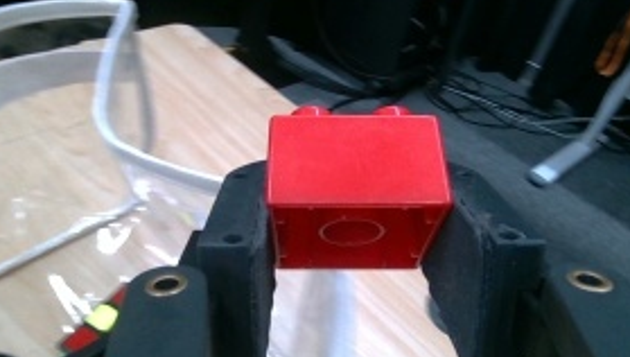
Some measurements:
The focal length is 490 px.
Now find how far the red brick located at (357, 190) is from the surface at (375, 35). Roughly is fine. Say it as you would aloud.
one thousand seven hundred fourteen millimetres
The red brick located at (357, 190) is how far from the camera? Roughly is fine. Say it as you would aloud.
eighty-six millimetres
How far is the surface at (473, 303) from where the picture was taken? Roughly is fine. Say it as you would aloud.
seventy-eight millimetres
distance camera the surface at (545, 301)
Roughly is fine. Say it as you would aloud.
sixty-nine millimetres
Is the surface at (615, 222) nearer the camera than the surface at (77, 215), or is it the reverse?
the surface at (77, 215)
